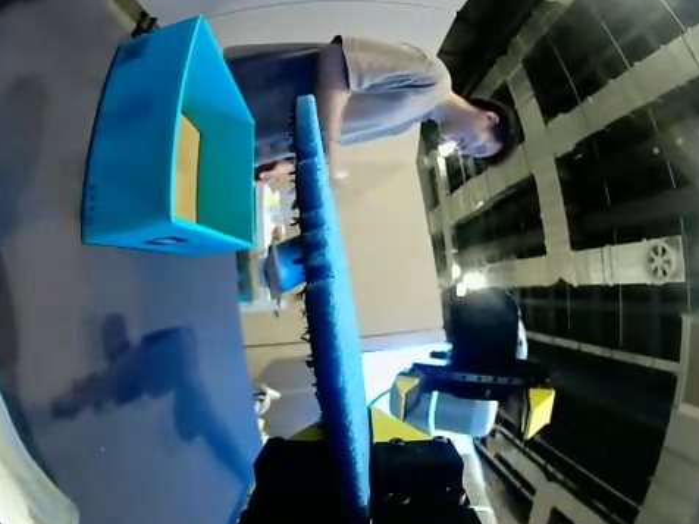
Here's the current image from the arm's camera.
The range from the camera to the point at (354, 237) is 8.1 ft.
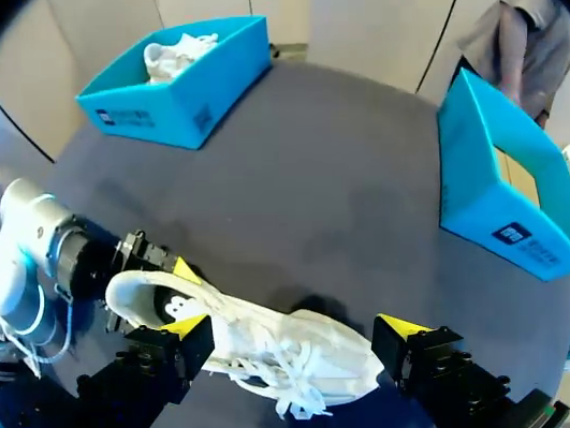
The range from the camera to the point at (339, 171) is 1.1 ft.
